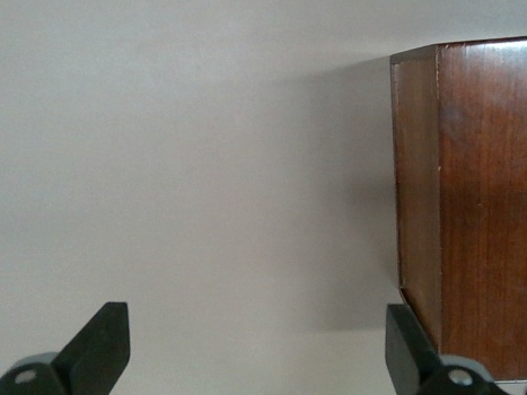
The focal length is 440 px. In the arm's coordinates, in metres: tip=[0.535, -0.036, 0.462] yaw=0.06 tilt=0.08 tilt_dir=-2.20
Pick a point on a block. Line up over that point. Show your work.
Block: pixel (518, 131)
Spot straight below the gripper: (293, 157)
Offset right in the image ≈ 0.214 m
Offset up in the image ≈ 0.049 m
Image right, in the arm's axes = (cos(yaw), sin(yaw)) = (cos(0.06), sin(0.06)) = (0.998, 0.060)
Image up, in the arm's axes = (-sin(yaw), cos(yaw)) = (-0.060, 0.998)
Move = offset right × image right + offset up × image up = 0.214 × (0.998, 0.060) + 0.049 × (-0.060, 0.998) = (0.211, 0.062) m
Target = tip + move = (0.535, -0.036) + (0.211, 0.062) = (0.746, 0.026) m
Distance to move = √(0.211² + 0.062²) = 0.220 m
Lined up before moving (within 0.02 m)? 0.220 ≥ 0.02, so no
